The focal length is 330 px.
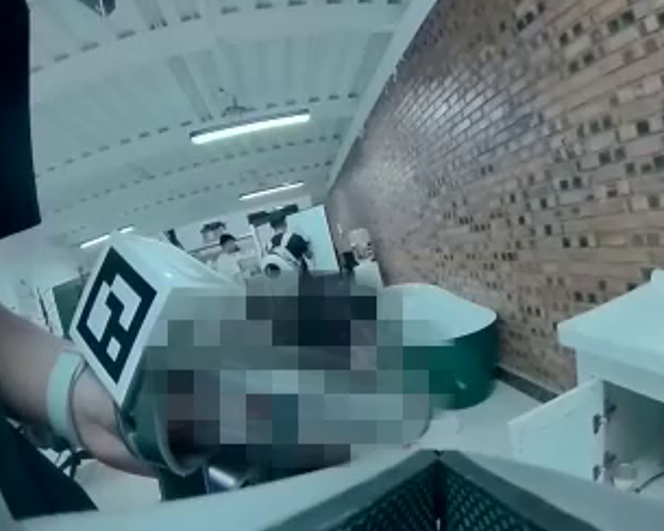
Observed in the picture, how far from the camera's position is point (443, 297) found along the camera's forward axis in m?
2.336

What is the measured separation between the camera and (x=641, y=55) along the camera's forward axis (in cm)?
61.7

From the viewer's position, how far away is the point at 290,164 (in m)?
5.792

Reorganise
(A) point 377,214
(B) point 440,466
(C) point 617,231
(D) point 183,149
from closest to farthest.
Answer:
(B) point 440,466
(C) point 617,231
(A) point 377,214
(D) point 183,149

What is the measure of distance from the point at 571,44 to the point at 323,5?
6.443 feet

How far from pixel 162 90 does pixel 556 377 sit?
3.839 meters

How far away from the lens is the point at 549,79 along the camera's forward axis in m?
1.012

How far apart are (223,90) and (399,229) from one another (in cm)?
224.0

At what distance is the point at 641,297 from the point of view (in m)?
0.664

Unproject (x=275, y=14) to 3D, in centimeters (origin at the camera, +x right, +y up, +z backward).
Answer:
(-50.6, 178.5, -217.0)

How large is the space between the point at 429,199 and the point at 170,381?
242.3 cm

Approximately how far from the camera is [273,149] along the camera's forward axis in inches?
204.72

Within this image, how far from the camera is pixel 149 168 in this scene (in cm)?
474.0

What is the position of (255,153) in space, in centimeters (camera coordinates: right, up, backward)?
(-121.9, 171.8, -520.7)

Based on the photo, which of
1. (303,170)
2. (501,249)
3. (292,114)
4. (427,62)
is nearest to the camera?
(501,249)

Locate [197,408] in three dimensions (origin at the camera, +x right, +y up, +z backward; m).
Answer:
(-0.066, -0.065, -0.151)

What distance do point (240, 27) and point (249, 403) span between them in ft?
8.984

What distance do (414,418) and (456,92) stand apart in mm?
1998

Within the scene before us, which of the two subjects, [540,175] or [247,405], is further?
[540,175]

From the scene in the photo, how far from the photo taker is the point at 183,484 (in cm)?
15.9

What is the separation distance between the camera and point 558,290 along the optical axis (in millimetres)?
1235

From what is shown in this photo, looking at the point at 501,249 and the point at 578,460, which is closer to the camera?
the point at 578,460

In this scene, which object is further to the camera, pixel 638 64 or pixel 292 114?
pixel 292 114
